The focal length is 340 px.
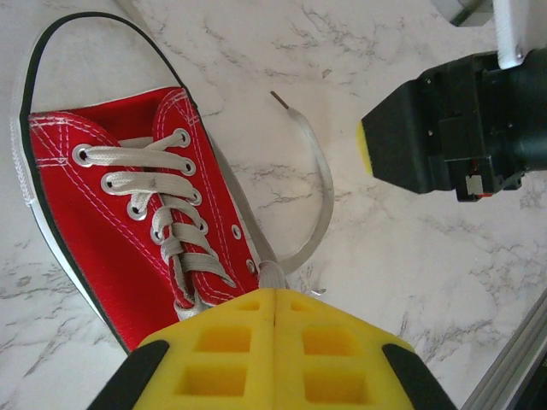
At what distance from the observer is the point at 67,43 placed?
145mm

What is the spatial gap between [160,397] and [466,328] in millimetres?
337

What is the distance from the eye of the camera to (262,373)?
0.186ft

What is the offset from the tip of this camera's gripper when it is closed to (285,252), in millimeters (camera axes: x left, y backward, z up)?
(-8, -134, -4)

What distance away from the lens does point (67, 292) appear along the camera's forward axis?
0.162 m

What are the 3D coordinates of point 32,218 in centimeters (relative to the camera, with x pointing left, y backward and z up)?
(11.7, -16.1, -0.7)

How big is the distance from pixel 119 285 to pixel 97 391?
0.197 ft

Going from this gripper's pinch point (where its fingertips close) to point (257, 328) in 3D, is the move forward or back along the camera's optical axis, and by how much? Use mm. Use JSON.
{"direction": "back", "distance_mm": 25}

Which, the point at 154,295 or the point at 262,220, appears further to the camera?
the point at 262,220

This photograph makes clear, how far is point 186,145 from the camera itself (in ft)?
0.548

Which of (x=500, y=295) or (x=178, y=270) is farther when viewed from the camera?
(x=500, y=295)

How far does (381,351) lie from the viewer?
6.2 cm

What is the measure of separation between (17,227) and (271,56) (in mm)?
202

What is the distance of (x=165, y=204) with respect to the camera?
146 millimetres

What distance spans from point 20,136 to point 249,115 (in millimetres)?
137

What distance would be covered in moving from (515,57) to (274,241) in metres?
0.159

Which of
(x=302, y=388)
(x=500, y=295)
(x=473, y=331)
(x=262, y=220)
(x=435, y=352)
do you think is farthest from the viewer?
(x=500, y=295)

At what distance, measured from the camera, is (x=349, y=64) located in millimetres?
305

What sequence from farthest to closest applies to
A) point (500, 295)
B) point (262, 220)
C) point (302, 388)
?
1. point (500, 295)
2. point (262, 220)
3. point (302, 388)

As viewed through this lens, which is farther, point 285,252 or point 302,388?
point 285,252

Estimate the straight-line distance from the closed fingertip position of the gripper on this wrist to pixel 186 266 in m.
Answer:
0.053

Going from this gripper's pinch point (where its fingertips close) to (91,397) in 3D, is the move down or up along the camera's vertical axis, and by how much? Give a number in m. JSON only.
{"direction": "down", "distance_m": 0.063}

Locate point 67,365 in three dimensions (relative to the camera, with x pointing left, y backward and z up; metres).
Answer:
(0.097, -0.156, -0.076)

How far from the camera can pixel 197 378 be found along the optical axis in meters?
0.061

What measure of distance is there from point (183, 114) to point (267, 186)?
0.273ft

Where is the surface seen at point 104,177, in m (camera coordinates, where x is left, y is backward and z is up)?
(0.074, -0.147, 0.012)

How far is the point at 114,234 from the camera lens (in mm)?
149
